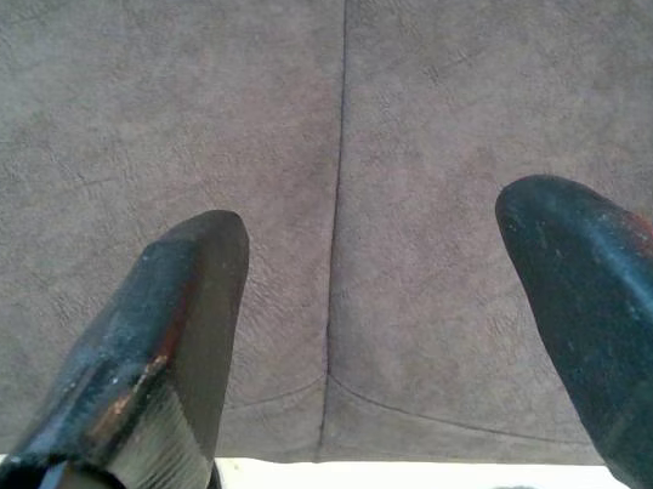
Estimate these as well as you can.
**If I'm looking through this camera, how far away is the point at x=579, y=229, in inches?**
2.9

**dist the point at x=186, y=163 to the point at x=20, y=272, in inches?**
3.8

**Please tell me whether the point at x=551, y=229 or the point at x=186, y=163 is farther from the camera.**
point at x=186, y=163

